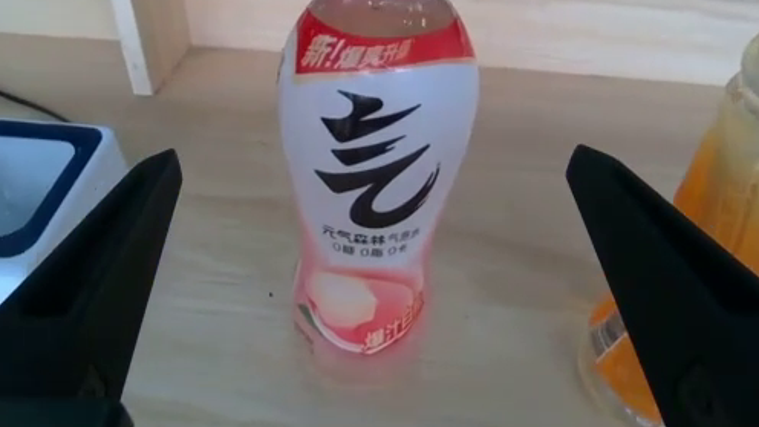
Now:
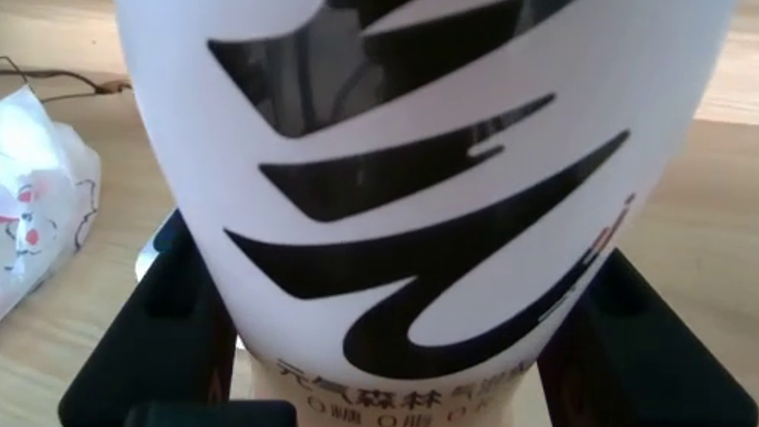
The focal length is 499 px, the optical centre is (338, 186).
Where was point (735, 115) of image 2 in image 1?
[547, 64]
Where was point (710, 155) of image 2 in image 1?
[525, 102]
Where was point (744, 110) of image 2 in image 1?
[554, 59]
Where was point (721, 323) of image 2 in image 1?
[524, 265]
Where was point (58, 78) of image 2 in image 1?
out of view
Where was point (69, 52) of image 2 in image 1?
out of view
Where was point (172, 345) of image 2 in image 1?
on the gripper
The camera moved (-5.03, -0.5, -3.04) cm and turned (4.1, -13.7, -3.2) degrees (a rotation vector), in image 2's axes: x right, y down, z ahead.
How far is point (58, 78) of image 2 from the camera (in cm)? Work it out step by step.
In image 1: out of view, so can't triangulate
Depth ~ 69.8 cm
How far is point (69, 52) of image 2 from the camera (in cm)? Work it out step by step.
In image 1: out of view, so can't triangulate
Depth ~ 70.4 cm
